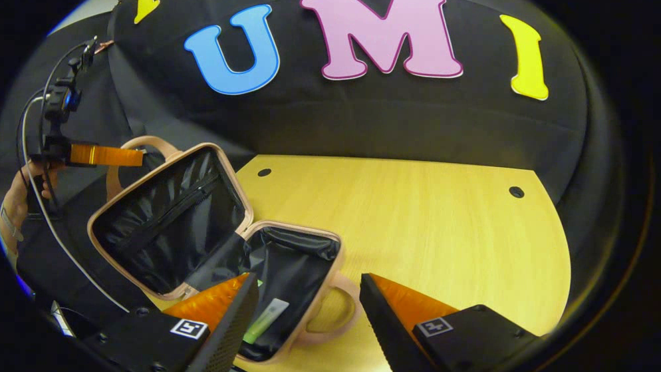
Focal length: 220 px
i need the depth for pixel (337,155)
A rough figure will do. Maybe 77 cm.
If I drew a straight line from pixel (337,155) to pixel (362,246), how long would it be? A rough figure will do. Roughly 43 cm in a straight line.
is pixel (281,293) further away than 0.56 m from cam No
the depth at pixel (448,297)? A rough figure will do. I'd estimate 30 cm.
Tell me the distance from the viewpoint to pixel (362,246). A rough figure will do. It's roughly 45 cm from the lens.
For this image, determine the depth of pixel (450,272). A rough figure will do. About 35 cm.
